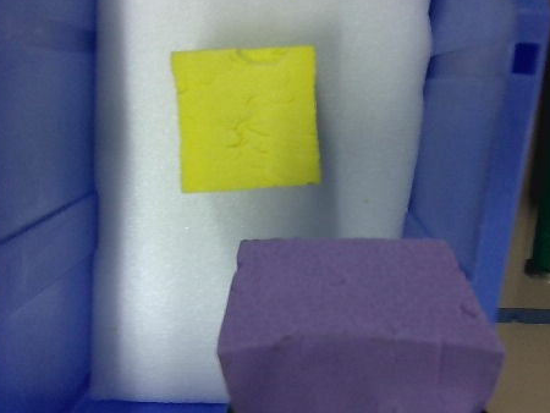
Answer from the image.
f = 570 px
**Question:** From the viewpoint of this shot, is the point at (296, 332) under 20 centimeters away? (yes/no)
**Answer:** yes

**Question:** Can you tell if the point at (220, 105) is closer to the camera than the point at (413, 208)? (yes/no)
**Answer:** yes

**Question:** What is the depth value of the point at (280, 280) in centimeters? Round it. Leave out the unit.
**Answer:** 14

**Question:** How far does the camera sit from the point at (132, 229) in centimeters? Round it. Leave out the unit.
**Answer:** 32

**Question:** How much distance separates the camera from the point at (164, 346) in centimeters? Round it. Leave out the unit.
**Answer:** 33

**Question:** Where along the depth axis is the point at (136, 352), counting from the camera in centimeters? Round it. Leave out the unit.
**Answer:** 33

